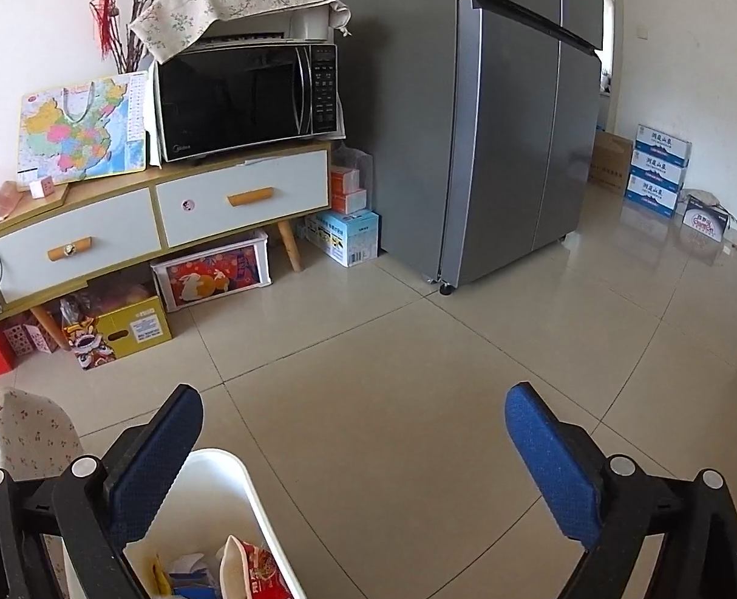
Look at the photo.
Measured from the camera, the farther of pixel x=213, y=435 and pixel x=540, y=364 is pixel x=540, y=364.
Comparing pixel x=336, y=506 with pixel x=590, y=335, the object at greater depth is pixel x=590, y=335.
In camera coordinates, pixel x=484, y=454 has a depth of 25in.
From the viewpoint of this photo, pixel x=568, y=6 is 30in away.
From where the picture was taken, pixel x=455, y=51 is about 28in away.
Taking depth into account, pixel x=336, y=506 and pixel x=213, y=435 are 11in apart.
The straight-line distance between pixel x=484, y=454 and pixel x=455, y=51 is 34in.
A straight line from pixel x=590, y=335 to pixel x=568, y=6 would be 40in long.
